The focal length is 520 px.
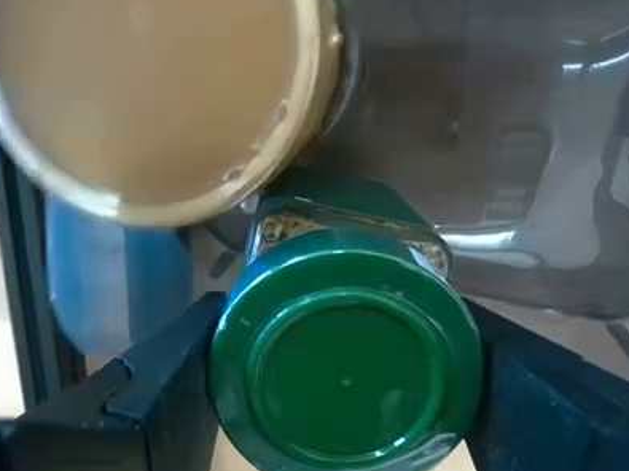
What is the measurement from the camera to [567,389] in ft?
0.223

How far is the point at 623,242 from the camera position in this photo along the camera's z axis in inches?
7.41

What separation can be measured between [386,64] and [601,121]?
75 millimetres

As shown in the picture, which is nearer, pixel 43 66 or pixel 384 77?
pixel 43 66

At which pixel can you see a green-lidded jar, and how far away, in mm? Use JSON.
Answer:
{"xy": [346, 355], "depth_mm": 79}

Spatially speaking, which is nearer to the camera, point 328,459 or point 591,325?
point 328,459

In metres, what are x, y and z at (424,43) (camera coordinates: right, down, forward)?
(0.038, -0.067, 0.180)

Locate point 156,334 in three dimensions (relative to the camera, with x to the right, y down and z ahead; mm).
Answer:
(-26, 16, 83)

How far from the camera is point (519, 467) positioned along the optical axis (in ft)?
0.251

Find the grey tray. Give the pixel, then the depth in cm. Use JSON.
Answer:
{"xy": [537, 144], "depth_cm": 18.4}

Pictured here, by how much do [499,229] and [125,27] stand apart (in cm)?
15.4

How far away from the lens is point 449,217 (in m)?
0.195

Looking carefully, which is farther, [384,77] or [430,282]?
[384,77]

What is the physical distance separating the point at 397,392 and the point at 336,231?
0.088 feet

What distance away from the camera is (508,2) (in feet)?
0.566

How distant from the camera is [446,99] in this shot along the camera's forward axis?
0.604 feet

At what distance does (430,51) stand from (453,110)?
22 mm

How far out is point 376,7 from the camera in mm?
179

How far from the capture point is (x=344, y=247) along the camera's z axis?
78 mm
